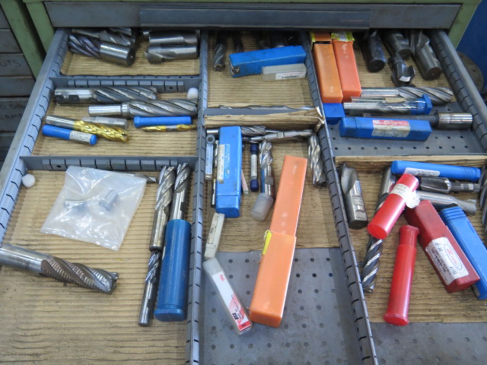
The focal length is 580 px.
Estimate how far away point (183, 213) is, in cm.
72.1
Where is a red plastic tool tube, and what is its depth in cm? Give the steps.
Pixel: (402, 277)
Opposite edges: (395, 324), (410, 226)
Size in the image = √((410 - 395)² + (324 - 226)²) = 99 px
Physical size ≈ 11.4 cm
Depth = focal length × physical size / size in the image = 580 × 11.4 / 99 = 66.8 cm
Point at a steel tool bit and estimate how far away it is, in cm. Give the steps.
Pixel: (375, 242)
Opposite edges: (366, 290), (389, 166)
Size in the image = √((389 - 366)² + (290 - 166)²) = 126 px
Physical size ≈ 14.9 cm
Depth = focal length × physical size / size in the image = 580 × 14.9 / 126 = 68.6 cm
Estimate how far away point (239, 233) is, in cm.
71.5
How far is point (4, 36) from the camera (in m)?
0.873
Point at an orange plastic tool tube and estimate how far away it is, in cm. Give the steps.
Pixel: (279, 246)
Opposite edges: (263, 323), (297, 157)
Size in the image = √((297 - 263)² + (323 - 157)²) = 169 px
Physical size ≈ 19.6 cm
Depth = focal length × physical size / size in the image = 580 × 19.6 / 169 = 67.3 cm
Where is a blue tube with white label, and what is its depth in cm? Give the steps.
Pixel: (385, 128)
Opposite edges: (339, 126), (431, 130)
Size in the image = √((431 - 339)² + (130 - 126)²) = 92 px
Physical size ≈ 12.4 cm
Depth = focal length × physical size / size in the image = 580 × 12.4 / 92 = 78.2 cm
